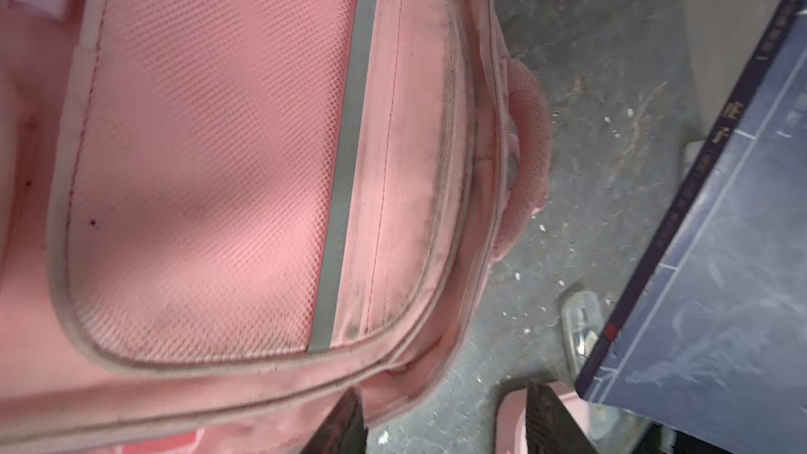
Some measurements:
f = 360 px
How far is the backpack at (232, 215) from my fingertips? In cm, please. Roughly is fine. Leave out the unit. 11
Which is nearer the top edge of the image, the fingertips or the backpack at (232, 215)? the backpack at (232, 215)
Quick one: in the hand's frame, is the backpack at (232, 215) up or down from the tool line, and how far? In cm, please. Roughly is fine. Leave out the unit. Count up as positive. 2
